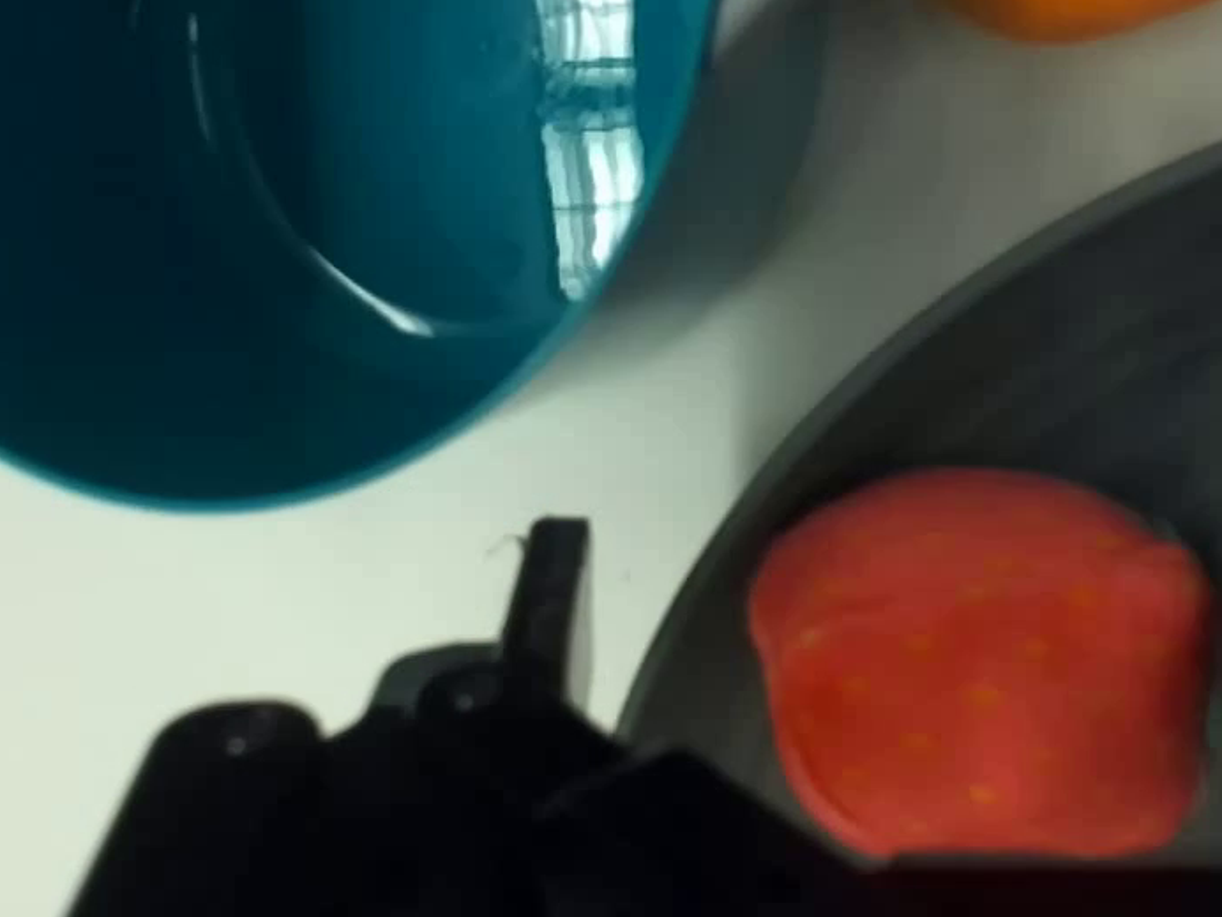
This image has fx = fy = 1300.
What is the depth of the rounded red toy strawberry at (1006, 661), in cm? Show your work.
True size: about 4.9 cm
Endpoints: (757, 660), (1208, 663)
Size in the image = sqrt((1208 - 757)^2 + (663 - 660)^2) = 451 px
Depth = focal length * true size / size in the image = 1300 * 4.9 / 451 = 14.1 cm
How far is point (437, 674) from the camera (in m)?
0.12
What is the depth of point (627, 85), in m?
0.19
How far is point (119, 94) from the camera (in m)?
0.19
